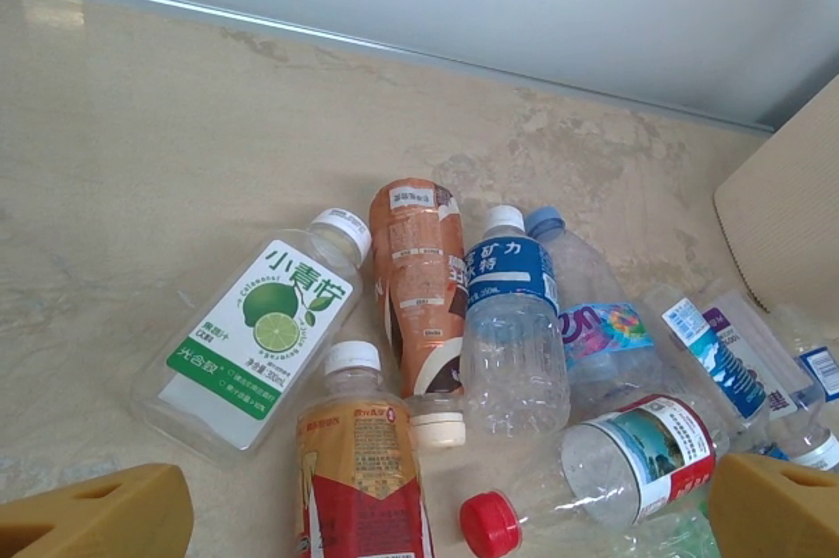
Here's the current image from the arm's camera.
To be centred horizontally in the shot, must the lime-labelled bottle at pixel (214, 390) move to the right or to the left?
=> Right
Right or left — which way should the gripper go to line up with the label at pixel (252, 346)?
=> Left
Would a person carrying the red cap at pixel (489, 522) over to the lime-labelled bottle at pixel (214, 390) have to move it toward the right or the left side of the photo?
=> Left
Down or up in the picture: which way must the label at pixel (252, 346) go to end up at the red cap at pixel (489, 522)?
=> Down
